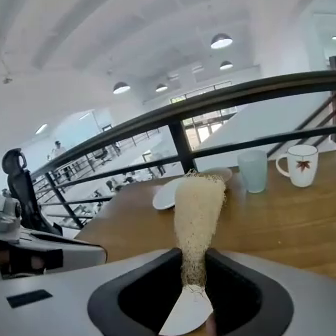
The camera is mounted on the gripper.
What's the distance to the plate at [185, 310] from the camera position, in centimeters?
The camera sees the plate at [185, 310] at a depth of 17.8 cm.
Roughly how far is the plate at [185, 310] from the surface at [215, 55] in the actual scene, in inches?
The straight-line distance between the plate at [185, 310] and the surface at [215, 55] is 209.4 in.
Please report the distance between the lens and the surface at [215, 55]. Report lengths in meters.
Relative to the camera, the surface at [215, 55] sits at a depth of 3.847 m.
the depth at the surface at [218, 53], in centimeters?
From the lens, the surface at [218, 53] is about 375.0 cm away.
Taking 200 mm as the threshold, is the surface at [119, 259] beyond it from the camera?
Yes
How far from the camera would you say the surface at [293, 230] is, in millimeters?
The distance from the camera to the surface at [293, 230] is 214 mm.
